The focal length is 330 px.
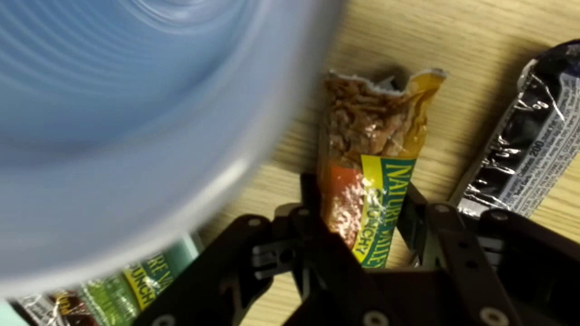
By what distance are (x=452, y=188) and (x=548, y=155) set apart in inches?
1.70

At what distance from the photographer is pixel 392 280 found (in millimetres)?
94

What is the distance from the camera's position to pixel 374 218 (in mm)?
142

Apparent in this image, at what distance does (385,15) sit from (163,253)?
0.150 meters

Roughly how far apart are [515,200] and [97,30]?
0.199 metres

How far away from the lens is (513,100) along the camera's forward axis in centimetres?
14.5

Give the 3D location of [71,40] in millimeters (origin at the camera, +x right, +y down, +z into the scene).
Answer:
(-91, -51, 137)

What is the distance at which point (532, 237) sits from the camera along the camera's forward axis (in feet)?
0.360

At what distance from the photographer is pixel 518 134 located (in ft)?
0.476

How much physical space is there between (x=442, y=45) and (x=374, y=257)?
3.83 inches

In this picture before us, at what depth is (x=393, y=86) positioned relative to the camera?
14.4cm

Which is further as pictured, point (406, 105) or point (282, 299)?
point (282, 299)

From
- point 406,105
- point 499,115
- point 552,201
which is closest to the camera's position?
point 406,105

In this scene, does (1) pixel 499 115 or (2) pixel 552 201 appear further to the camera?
(2) pixel 552 201

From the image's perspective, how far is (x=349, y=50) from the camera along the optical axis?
0.465 feet

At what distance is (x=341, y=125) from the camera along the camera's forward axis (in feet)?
0.431

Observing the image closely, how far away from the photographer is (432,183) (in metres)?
0.172

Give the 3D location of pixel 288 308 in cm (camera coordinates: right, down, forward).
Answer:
(-0.2, 9.3, 21.3)

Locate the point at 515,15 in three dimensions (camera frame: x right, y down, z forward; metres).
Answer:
(0.092, -0.061, 0.137)

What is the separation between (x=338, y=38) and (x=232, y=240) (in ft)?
0.302

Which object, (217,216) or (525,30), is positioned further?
(217,216)

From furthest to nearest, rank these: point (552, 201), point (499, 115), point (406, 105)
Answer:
point (552, 201) > point (499, 115) > point (406, 105)

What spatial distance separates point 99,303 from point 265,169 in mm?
98
